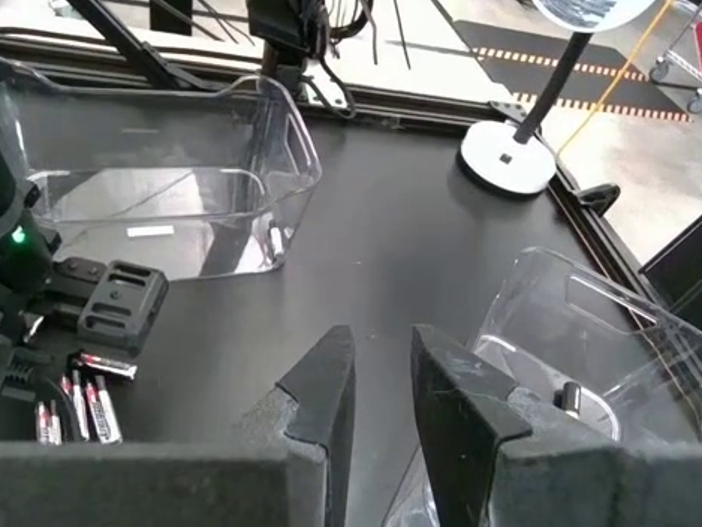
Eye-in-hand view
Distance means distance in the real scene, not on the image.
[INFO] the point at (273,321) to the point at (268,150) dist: 18.6 cm.
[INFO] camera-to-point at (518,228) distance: 59.8 cm.
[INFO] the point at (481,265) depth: 53.3 cm.
